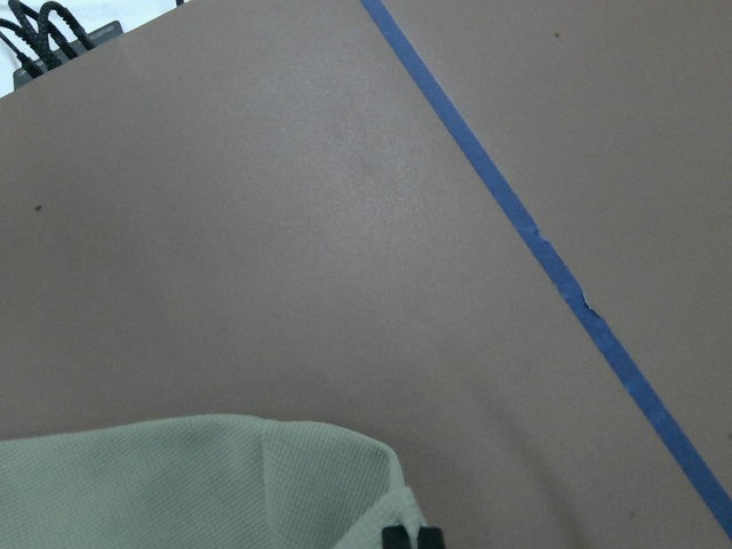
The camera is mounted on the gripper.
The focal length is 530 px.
**The spot at pixel (561, 474) vs the spot at pixel (668, 135): is the first one farther from the camera?
A) No
B) Yes**
A) No

**When you look at this photo, can you tell me which of the two, the spot at pixel (653, 224) or the spot at pixel (286, 522), is positioned farther away from the camera that took it?
A) the spot at pixel (653, 224)
B) the spot at pixel (286, 522)**
A) the spot at pixel (653, 224)

**What is the distance between the camera and the spot at pixel (607, 233)?
A) 40 cm
B) 26 cm**
B) 26 cm

